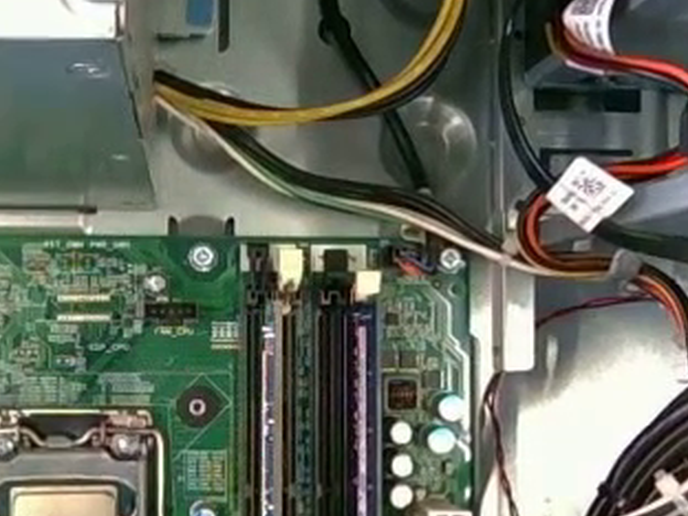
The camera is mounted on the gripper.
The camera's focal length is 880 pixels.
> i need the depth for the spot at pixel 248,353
9.9 in
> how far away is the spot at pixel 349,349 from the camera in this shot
9.7 in
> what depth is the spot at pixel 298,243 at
10.1 in
